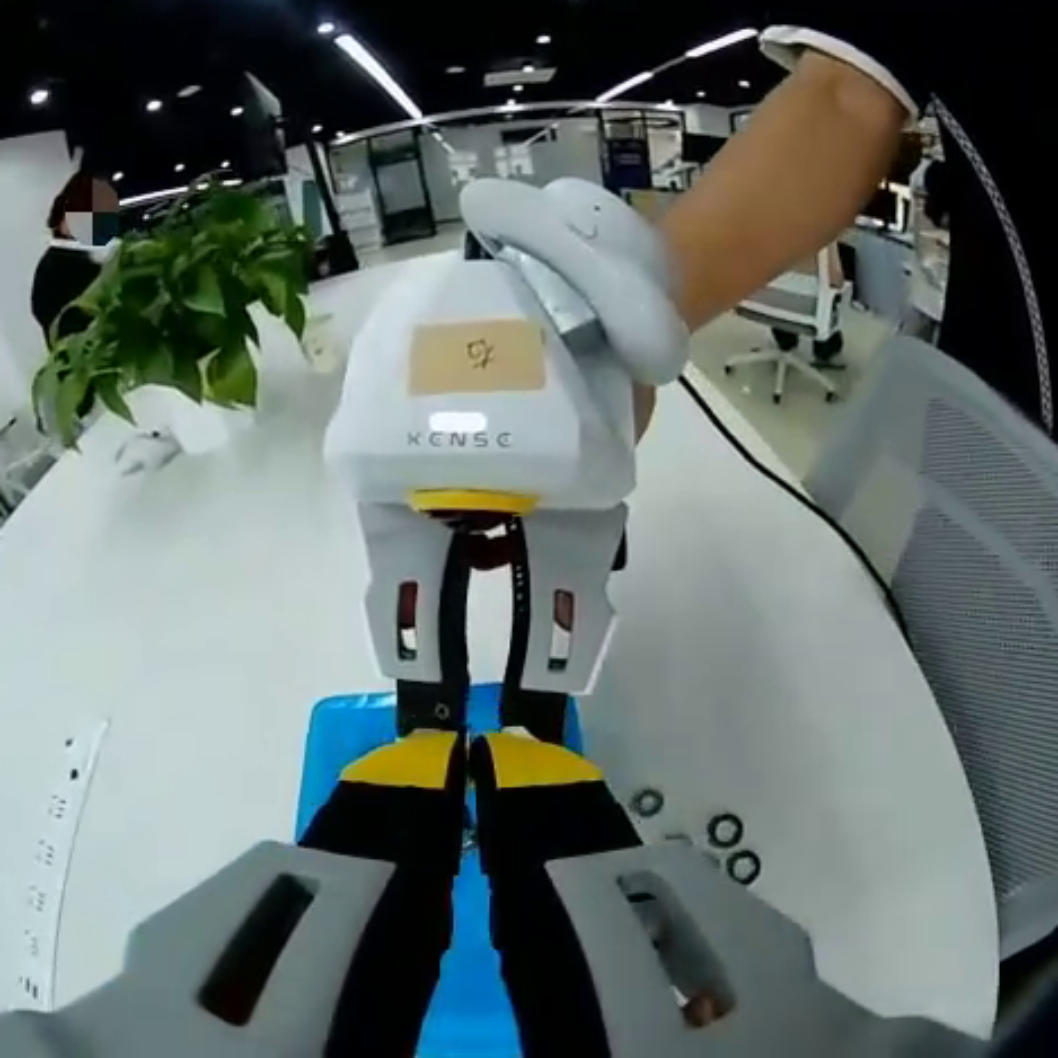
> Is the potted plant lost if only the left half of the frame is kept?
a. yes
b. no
b.
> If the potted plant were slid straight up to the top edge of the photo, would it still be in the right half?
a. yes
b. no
b.
